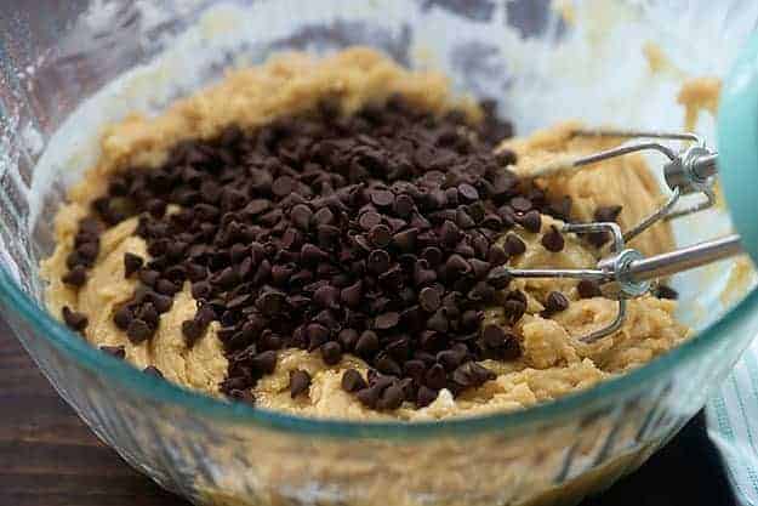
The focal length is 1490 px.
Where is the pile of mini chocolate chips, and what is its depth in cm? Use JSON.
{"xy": [335, 248], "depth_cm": 42.0}
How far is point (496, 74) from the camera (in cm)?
52.3
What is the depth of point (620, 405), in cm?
34.7
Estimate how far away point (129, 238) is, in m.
0.46
